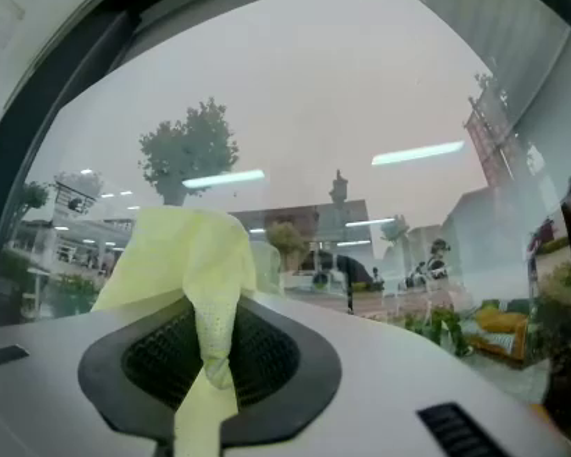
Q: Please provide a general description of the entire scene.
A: A pale yellow-green item is held at the dark gripper near a smooth white surface, in front of a large window. Trees and buildings are visible beneath a pale sky, and bright ceiling lights are reflected in the glass. Some greenery and an orange-yellow object appear towards the right.
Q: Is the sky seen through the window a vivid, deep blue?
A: No, it is a pale grey.
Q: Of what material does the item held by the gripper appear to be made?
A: Soft woven fabric.
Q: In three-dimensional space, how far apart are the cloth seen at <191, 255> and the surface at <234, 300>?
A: ~2.6 cm
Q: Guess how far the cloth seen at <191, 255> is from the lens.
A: ~7.8 cm
